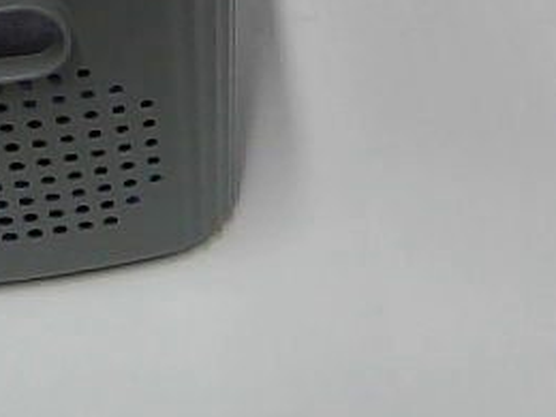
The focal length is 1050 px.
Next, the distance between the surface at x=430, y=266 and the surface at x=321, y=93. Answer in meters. They're about 0.113 m apart.
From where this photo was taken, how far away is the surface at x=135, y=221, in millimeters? Close to 416 mm.
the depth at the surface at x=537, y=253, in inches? Somewhere near 17.5 in.
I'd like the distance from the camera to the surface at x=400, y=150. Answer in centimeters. 48.4 cm or so.
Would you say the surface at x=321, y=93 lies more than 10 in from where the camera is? yep
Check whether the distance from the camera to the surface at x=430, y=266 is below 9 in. nope
